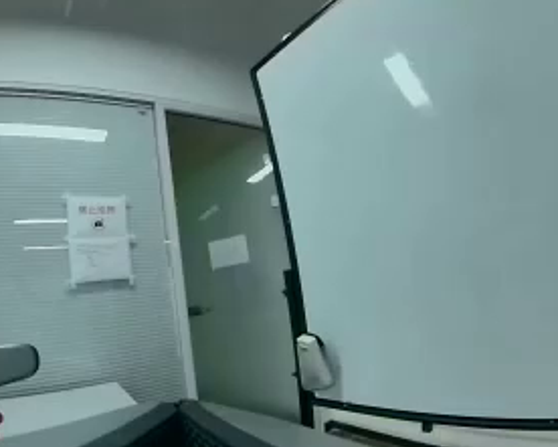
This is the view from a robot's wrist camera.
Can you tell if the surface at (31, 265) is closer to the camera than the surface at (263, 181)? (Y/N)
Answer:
Y.
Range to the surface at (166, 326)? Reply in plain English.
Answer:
Roughly 1.47 meters.
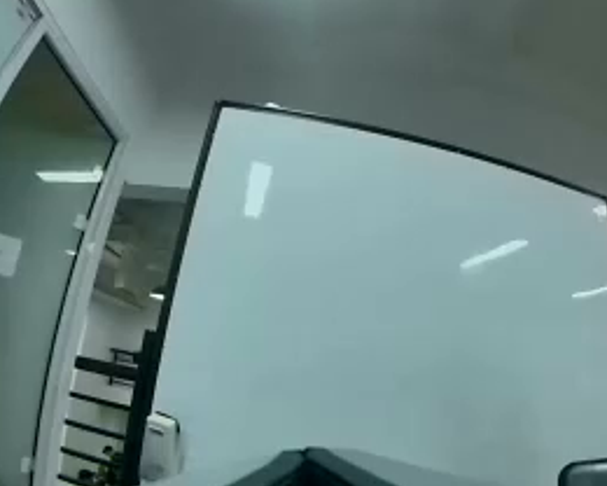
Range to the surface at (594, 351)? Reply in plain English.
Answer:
Roughly 0.75 meters.
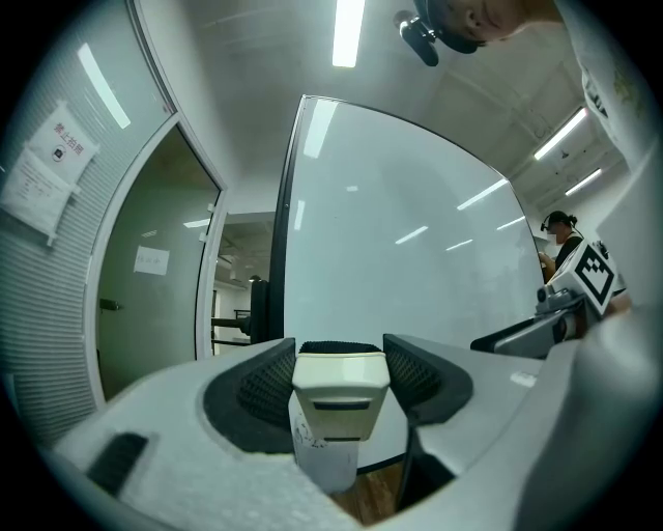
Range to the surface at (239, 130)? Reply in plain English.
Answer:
Roughly 1.35 meters.
